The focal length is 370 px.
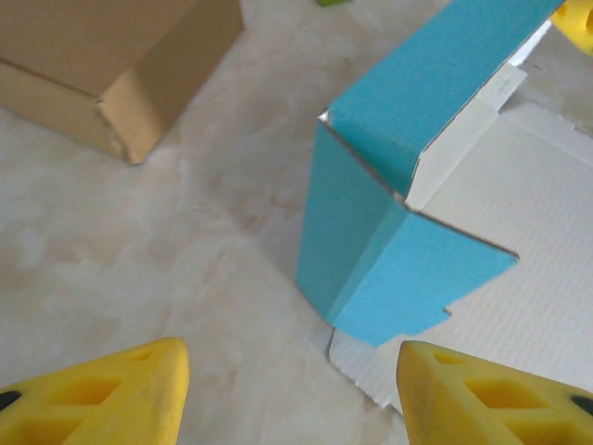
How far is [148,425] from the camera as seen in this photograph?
7.0 cm

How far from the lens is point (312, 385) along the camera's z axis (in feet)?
0.59

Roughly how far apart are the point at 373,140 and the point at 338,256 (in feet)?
0.18

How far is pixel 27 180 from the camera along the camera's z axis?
0.22 meters

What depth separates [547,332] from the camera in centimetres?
19.6

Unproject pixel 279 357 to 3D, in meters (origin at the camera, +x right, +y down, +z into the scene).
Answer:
(-0.006, 0.067, 0.185)

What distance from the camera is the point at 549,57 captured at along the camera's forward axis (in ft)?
0.96

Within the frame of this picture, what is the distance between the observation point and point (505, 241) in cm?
21.9

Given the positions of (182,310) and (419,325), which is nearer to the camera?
(419,325)

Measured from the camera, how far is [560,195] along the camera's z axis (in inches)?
9.28

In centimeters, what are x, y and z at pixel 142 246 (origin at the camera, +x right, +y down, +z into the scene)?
(-8.5, 1.2, 20.8)

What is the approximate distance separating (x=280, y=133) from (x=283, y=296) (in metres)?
0.11

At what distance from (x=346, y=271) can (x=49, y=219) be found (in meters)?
0.18

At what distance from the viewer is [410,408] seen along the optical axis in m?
0.09

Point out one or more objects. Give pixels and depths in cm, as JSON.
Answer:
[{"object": "flat white sheet", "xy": [528, 279], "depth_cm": 20.9}]

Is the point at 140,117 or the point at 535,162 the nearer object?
the point at 140,117

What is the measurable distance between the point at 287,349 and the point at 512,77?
0.852ft

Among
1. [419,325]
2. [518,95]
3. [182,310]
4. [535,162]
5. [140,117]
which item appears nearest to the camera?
[419,325]
